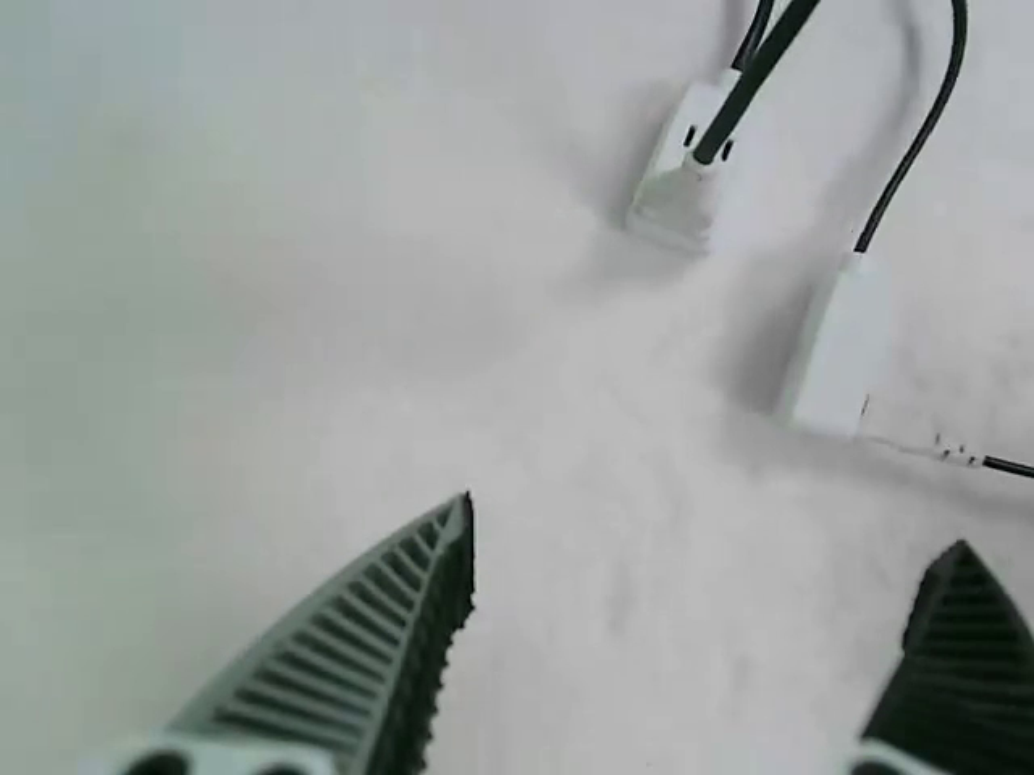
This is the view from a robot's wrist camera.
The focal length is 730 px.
Prompt: What's nearer the camera in this picture, the white plug at (676, 201) or the white socket block at (845, 339)?
[a] the white socket block
[b] the white plug
Response: [b]

Prompt: Need to know how long the white socket block at (845, 339) is before moving on. A rough figure will do.
Response: 2 inches.

